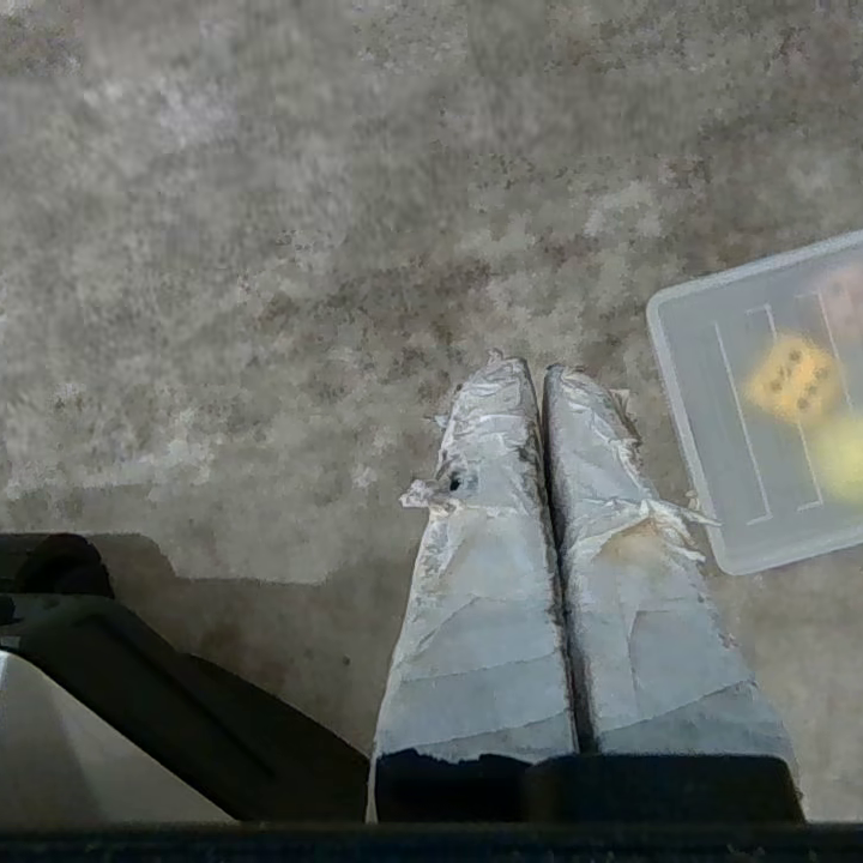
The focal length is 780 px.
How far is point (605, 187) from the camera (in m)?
0.548
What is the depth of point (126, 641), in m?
0.391
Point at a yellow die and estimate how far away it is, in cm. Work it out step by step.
Position in the image: (795, 379)
Opposite edges: (772, 414), (821, 348)
Apparent size = sqrt((821 - 772)**2 + (414 - 348)**2) = 82 px
Real size ~ 5.1 cm
Distance from the camera = focal length * real size / apparent size = 780 * 5.1 / 82 = 48.5 cm
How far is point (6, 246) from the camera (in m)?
0.575
